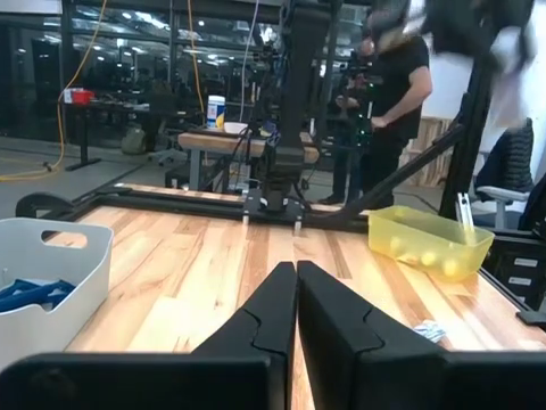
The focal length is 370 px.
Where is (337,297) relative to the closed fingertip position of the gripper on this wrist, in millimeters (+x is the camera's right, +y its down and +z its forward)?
(6, 0, -29)

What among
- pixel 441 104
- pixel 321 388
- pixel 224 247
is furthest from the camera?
pixel 441 104

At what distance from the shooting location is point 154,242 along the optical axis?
0.615 m

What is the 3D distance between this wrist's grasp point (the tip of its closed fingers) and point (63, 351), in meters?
0.326

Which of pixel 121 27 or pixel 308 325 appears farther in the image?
pixel 121 27

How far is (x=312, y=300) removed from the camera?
84 millimetres

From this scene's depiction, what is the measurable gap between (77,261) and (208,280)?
17.0cm

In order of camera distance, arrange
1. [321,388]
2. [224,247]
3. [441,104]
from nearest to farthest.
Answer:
[321,388] → [224,247] → [441,104]

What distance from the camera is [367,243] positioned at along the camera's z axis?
0.732m

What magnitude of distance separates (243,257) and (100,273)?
0.248 meters

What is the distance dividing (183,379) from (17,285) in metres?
0.474

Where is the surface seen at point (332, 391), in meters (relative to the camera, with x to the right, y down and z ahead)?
(0.012, 0.036, 0.072)

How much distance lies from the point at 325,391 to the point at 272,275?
1.21 inches

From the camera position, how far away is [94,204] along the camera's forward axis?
741 millimetres

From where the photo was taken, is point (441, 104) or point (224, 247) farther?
point (441, 104)

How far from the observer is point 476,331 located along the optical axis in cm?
47.5

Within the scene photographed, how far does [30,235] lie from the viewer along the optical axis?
1.441 feet

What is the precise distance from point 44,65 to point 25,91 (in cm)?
40.3

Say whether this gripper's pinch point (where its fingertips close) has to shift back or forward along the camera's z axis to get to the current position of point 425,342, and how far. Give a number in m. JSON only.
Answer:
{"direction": "back", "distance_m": 0.048}

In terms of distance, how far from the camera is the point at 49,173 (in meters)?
3.601

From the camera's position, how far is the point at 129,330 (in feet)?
1.279

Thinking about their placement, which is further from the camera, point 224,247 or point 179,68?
point 179,68

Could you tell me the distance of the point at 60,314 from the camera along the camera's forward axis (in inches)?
12.69

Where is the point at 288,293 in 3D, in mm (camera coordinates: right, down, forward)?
(3, 20, 83)

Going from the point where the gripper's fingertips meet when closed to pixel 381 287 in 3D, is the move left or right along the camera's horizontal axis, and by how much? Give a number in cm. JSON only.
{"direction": "right", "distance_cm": 15.9}

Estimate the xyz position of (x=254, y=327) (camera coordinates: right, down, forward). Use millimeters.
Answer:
(-3, 22, 66)

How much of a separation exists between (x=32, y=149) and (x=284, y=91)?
4623mm
